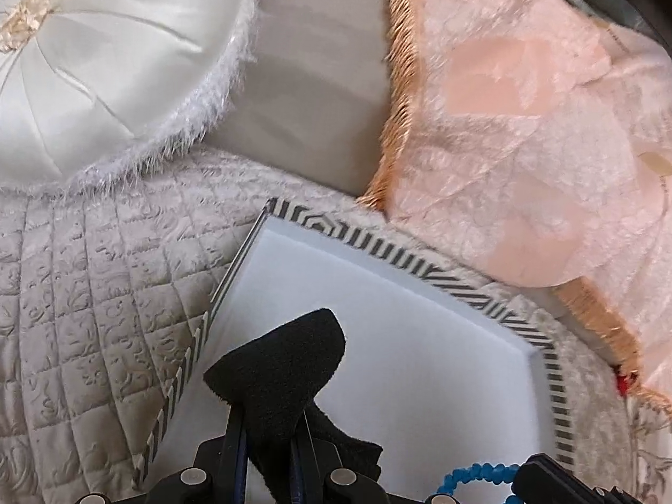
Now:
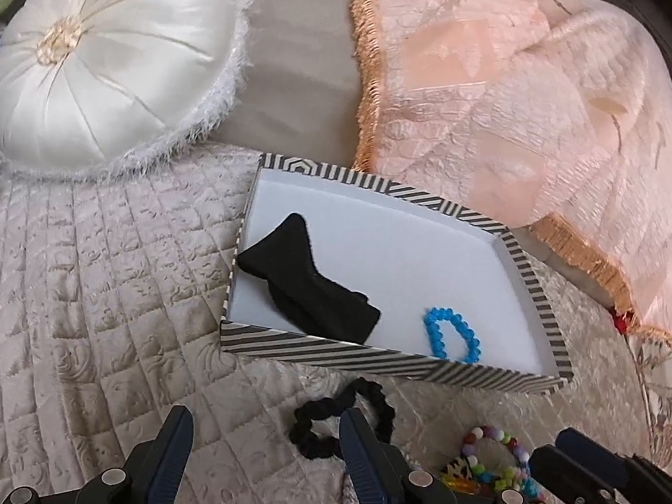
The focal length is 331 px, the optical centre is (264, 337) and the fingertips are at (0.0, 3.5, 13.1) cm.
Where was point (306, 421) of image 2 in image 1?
out of view
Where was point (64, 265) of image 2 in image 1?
[2, 327]
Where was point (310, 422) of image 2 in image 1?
out of view
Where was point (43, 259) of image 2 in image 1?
out of view
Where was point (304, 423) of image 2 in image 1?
out of view
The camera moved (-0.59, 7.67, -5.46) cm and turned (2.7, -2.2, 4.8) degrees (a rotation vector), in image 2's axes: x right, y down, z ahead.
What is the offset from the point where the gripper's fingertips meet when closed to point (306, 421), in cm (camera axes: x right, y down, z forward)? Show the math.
Match in image 1: out of view, so can't triangulate
Depth by eye ~ 18.6 cm
Right of the camera ~ 2.4 cm
Down from the camera ~ 4.9 cm
From the fingertips = (right, down, depth) - fingertips = (2.4, 4.9, 18.6) - (0.0, 3.5, 13.1) = (2.4, 1.4, 5.5) cm
Would the fingertips close on that exact spot? no
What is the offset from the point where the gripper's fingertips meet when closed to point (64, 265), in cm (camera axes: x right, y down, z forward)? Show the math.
Match in image 1: (2, 327)
Lens distortion: too large to triangulate
Depth by eye ~ 24.1 cm
Right of the camera ~ -17.1 cm
Down from the camera ~ -6.2 cm
From the fingertips = (right, down, depth) - fingertips = (-17.1, -6.2, 24.1) - (0.0, 3.5, 13.1) = (-17.1, -9.7, 11.0) cm
Would the fingertips close on that exact spot? no
